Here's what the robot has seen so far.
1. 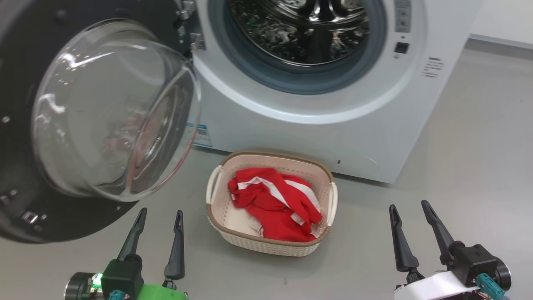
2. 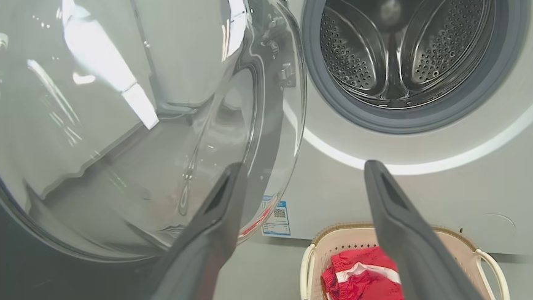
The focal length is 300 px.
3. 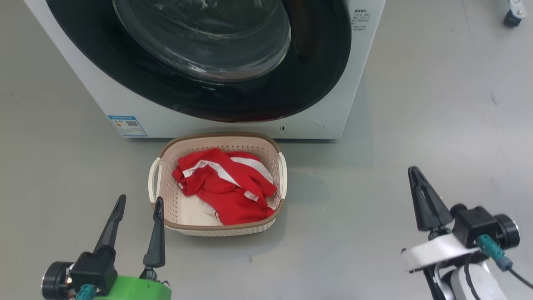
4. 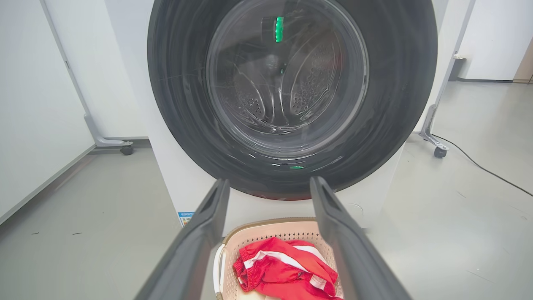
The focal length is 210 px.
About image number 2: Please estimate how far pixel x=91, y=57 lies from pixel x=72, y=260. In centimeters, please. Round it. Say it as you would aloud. thirteen centimetres
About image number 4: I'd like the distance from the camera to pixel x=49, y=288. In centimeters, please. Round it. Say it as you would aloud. forty-seven centimetres
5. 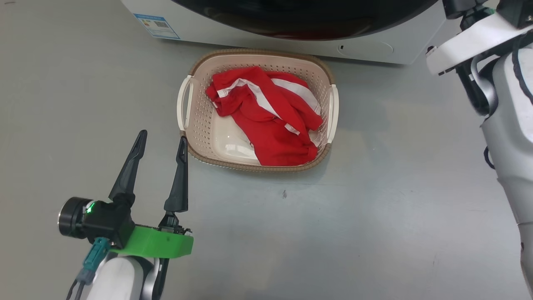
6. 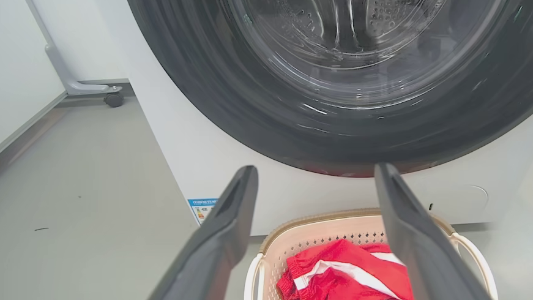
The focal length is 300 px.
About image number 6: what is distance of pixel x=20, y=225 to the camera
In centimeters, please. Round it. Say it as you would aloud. seventy-three centimetres
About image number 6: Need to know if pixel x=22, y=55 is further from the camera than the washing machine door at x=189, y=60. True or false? true
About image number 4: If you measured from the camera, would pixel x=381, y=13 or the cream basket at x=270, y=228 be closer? pixel x=381, y=13
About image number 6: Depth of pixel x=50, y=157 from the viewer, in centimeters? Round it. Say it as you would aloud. ninety-three centimetres
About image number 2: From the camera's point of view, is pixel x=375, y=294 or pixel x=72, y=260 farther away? pixel x=375, y=294
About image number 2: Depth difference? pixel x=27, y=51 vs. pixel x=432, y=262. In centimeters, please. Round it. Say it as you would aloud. eleven centimetres
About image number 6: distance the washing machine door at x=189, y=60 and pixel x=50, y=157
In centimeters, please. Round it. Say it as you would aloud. eighty-one centimetres
